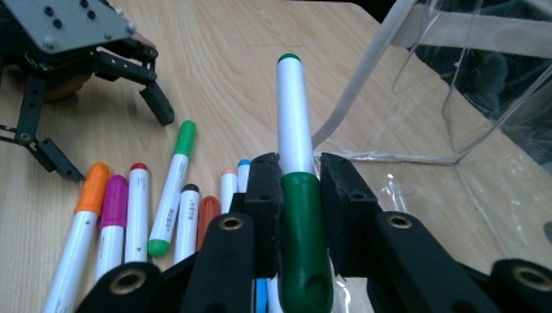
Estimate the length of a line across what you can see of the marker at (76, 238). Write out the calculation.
Actual size ≈ 1.5 cm
Opposite edges: (68, 236), (90, 242)
Size in pixels = sqrt((90 - 68)^2 + (242 - 236)^2) = 23 px
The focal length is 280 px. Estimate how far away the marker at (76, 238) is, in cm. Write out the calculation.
Depth = focal length * actual size / size in pixels = 280 * 1.5 / 23 = 18.3 cm
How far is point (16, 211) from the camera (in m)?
0.210
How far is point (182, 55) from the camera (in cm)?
37.3
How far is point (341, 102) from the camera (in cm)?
20.6
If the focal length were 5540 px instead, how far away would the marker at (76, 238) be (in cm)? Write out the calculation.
Depth = focal length * actual size / size in pixels = 5540 * 1.5 / 23 = 361.3 cm
